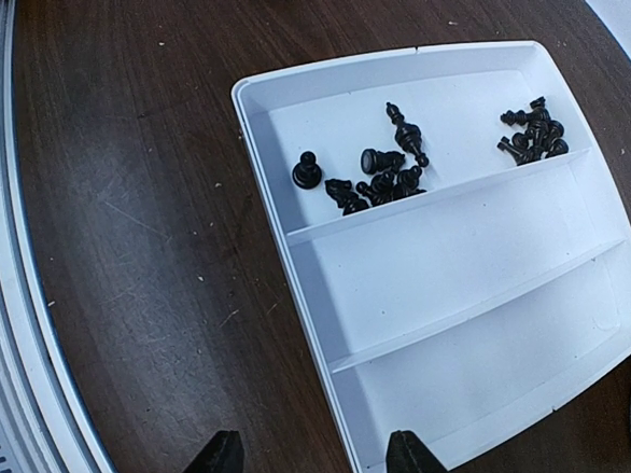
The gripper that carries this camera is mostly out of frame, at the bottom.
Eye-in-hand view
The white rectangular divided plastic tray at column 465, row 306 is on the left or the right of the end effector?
right
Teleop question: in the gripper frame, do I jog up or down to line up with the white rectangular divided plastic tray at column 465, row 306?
down
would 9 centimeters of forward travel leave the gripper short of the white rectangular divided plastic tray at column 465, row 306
yes
